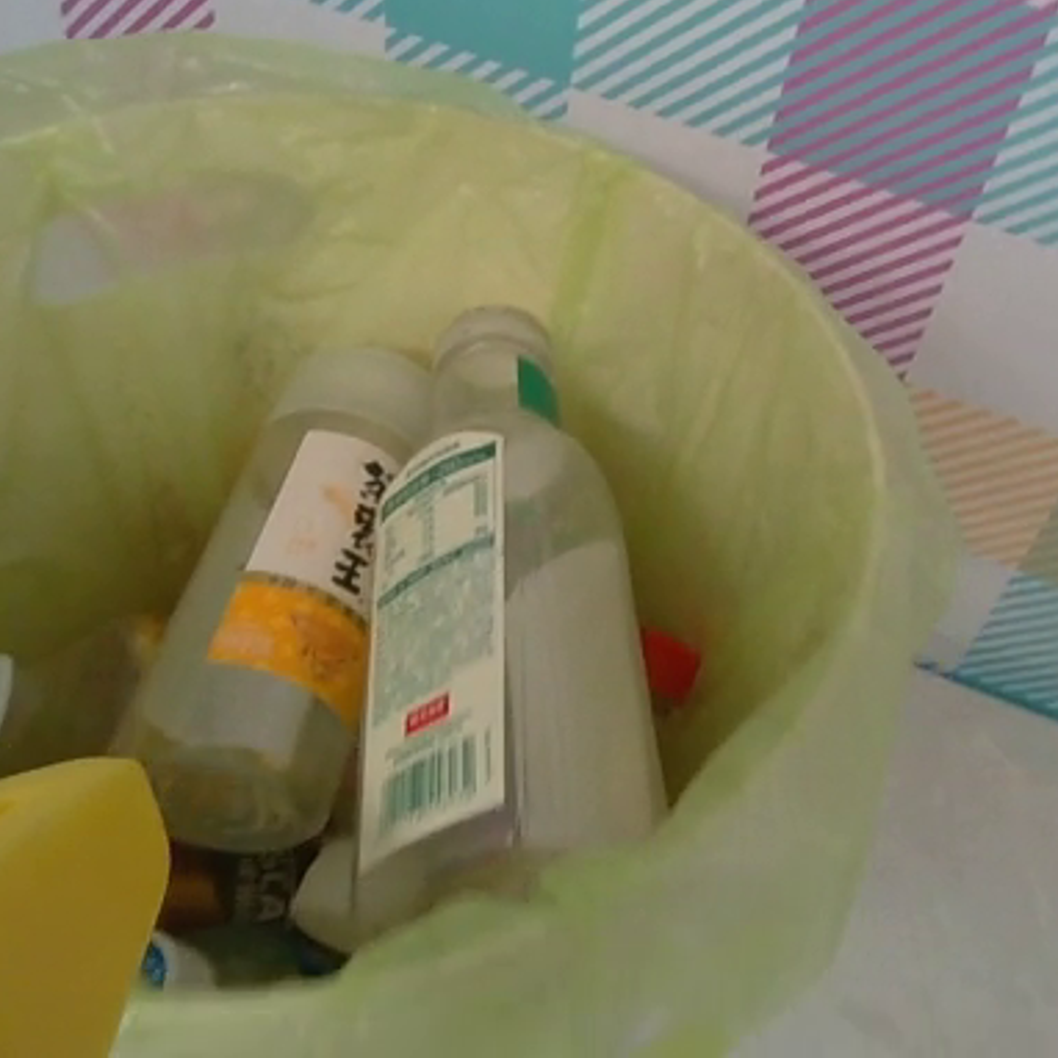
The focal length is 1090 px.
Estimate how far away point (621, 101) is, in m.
0.454
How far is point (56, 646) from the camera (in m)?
0.345
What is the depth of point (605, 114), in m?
0.460
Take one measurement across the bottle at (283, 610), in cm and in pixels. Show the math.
True span: about 16.3 cm
Opposite edges: (199, 846), (376, 350)
Apparent span = sqrt((376 - 199)^2 + (846 - 350)^2) = 527 px
